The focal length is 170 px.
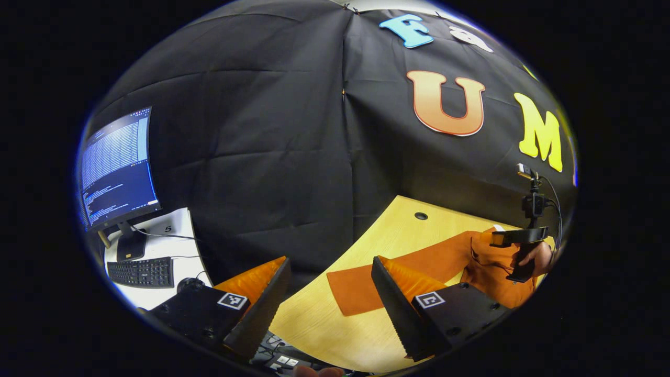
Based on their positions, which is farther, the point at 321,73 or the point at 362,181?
the point at 362,181

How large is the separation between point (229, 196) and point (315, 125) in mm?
444

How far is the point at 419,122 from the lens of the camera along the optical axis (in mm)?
508

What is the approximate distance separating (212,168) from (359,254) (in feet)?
1.828

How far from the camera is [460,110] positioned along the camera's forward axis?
397mm

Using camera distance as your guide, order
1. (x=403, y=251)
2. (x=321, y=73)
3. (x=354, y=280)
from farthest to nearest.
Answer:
1. (x=321, y=73)
2. (x=403, y=251)
3. (x=354, y=280)

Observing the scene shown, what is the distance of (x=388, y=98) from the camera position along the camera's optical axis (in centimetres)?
53.1

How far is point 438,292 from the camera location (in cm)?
6.5

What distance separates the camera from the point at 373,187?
752 millimetres

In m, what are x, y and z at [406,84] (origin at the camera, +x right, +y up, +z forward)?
(0.284, 0.471, 0.472)

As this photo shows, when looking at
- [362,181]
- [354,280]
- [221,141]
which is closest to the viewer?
[354,280]

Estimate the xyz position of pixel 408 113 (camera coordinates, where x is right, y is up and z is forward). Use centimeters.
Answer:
(27.9, 33.0, 51.9)

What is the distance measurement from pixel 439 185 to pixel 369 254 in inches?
17.13

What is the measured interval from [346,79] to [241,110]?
0.456m

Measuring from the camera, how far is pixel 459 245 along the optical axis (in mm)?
368

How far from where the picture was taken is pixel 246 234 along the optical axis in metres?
0.598

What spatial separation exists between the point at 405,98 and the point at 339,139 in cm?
33.2

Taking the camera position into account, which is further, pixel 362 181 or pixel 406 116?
pixel 362 181

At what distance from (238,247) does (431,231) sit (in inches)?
29.42

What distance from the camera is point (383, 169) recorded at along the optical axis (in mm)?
696

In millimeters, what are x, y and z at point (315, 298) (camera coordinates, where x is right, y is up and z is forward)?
(-33, -228, 256)

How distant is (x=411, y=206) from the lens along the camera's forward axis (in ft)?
2.079
